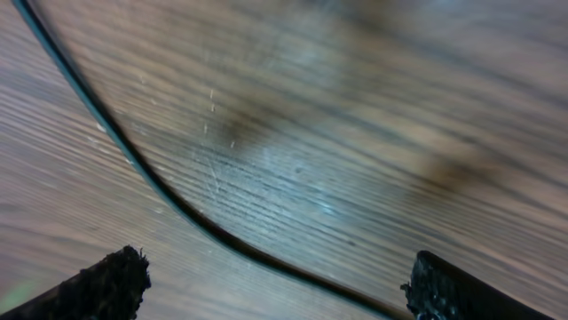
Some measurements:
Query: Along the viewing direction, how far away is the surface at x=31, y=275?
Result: 21.5 centimeters
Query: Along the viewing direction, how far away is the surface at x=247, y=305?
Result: 16.9 centimeters
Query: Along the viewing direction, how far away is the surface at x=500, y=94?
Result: 9.0 centimeters
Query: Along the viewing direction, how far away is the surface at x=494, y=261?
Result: 11.7 centimeters
